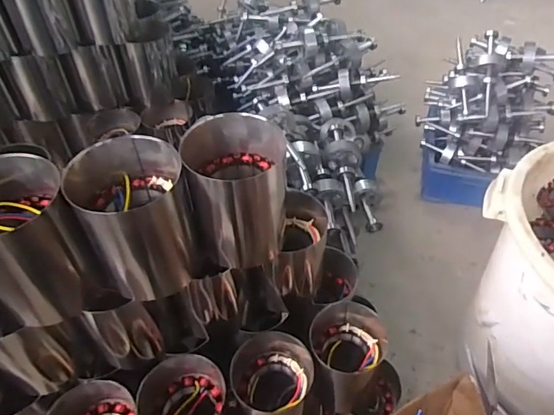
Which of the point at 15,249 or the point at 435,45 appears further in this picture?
the point at 435,45

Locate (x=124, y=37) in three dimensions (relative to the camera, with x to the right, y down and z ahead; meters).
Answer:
(-0.330, -0.371, 1.028)

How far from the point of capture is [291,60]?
1168mm

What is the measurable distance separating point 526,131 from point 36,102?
125.0 centimetres

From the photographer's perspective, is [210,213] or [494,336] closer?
[210,213]

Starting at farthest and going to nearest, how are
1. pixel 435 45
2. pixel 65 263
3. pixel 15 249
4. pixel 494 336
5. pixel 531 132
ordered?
pixel 435 45 > pixel 531 132 > pixel 494 336 > pixel 65 263 > pixel 15 249

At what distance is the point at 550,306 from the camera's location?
2.085 ft

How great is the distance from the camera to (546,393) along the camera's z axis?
0.728m

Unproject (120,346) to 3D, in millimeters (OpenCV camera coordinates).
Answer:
(-226, 202, 687)

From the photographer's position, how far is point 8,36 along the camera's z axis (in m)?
0.965

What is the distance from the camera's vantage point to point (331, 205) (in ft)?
2.830

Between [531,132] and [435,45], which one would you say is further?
[435,45]

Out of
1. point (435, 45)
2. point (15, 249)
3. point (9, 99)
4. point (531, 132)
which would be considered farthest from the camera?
point (435, 45)

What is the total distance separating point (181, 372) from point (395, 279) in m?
0.599

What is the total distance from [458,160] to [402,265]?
330 millimetres

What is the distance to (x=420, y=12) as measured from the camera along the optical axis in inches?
86.83

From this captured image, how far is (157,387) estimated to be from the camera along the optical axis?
73.7cm

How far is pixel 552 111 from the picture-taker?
3.783 feet

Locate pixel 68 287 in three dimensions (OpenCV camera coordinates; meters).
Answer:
(-0.249, 0.096, 0.572)

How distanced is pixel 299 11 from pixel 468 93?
49.4 cm

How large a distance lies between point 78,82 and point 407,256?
90.1 cm

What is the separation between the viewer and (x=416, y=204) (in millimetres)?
1297

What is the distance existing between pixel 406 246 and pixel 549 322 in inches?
21.88
